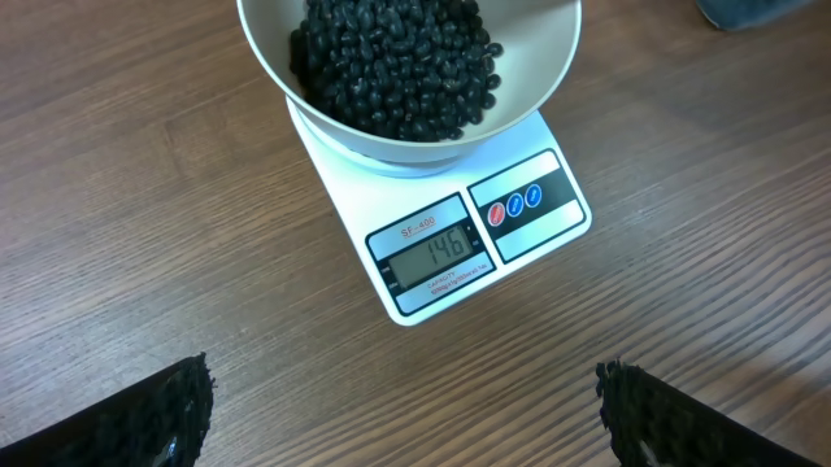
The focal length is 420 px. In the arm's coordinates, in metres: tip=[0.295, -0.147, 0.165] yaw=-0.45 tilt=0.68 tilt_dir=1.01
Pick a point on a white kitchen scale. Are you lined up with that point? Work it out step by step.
White kitchen scale: pixel (451, 225)
Spot straight below the gripper: (389, 347)
Gap right in the image ≈ 0.037 m
Gap up in the image ≈ 0.076 m
Image right, in the arm's axes = (cos(yaw), sin(yaw)) = (cos(-0.45), sin(-0.45)) = (0.900, -0.435)
Image up, in the arm's axes = (-sin(yaw), cos(yaw)) = (0.435, 0.900)
Move = gap right × image right + gap up × image up = 0.037 × (0.900, -0.435) + 0.076 × (0.435, 0.900) = (0.066, 0.052) m
Goal = tip + move = (0.295, -0.147) + (0.066, 0.052) = (0.361, -0.095) m
Distance to move = √(0.066² + 0.052²) = 0.084 m
Lined up (within 0.02 m)? 0.084 ≥ 0.02, so no
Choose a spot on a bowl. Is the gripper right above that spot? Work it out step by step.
Bowl: pixel (533, 25)
Spot straight below the gripper: (389, 347)
Gap right in the image ≈ 0.077 m
Gap up in the image ≈ 0.186 m
Image right, in the arm's axes = (cos(yaw), sin(yaw)) = (cos(-0.45), sin(-0.45)) = (0.900, -0.435)
Image up, in the arm's axes = (-sin(yaw), cos(yaw)) = (0.435, 0.900)
Move = gap right × image right + gap up × image up = 0.077 × (0.900, -0.435) + 0.186 × (0.435, 0.900) = (0.150, 0.134) m
Goal = tip + move = (0.295, -0.147) + (0.150, 0.134) = (0.445, -0.013) m
Distance to move = √(0.150² + 0.134²) = 0.201 m
Lined up (within 0.02 m)? 0.201 ≥ 0.02, so no
